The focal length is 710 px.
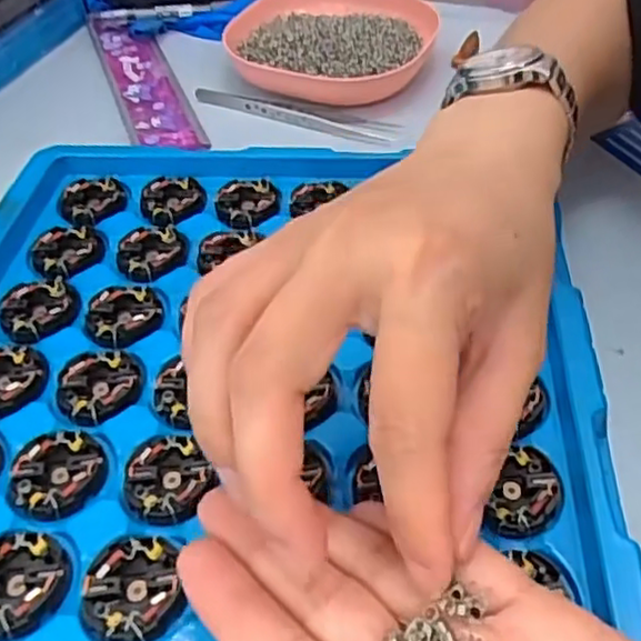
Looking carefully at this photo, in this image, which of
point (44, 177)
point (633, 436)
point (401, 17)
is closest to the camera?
point (633, 436)

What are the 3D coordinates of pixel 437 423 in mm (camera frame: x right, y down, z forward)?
(28, 24, 173)

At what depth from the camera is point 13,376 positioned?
0.30 metres

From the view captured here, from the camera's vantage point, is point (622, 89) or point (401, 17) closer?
point (622, 89)

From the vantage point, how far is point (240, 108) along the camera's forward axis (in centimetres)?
44.7

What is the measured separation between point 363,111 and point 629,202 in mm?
166

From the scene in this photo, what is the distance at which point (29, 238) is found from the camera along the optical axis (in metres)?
0.35

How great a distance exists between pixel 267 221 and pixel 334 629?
21.3 cm

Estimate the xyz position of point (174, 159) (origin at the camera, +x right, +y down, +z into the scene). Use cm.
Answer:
(-7.7, -8.6, 37.8)

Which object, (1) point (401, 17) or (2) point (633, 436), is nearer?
(2) point (633, 436)

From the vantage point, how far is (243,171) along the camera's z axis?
37.7cm

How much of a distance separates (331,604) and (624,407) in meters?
0.16

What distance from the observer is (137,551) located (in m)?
0.25

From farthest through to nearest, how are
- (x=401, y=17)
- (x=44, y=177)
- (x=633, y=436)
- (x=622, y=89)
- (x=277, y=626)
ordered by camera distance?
1. (x=401, y=17)
2. (x=44, y=177)
3. (x=622, y=89)
4. (x=633, y=436)
5. (x=277, y=626)

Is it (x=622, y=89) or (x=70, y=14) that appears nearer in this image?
(x=622, y=89)

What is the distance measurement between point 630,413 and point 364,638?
0.16 meters

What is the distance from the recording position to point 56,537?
0.849 ft

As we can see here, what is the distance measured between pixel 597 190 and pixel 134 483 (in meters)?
0.27

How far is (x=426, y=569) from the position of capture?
7.22 inches

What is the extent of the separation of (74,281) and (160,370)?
0.07m

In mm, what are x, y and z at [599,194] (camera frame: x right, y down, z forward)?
(151, -68, 371)

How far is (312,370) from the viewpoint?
17.2 cm

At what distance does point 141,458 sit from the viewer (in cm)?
26.9
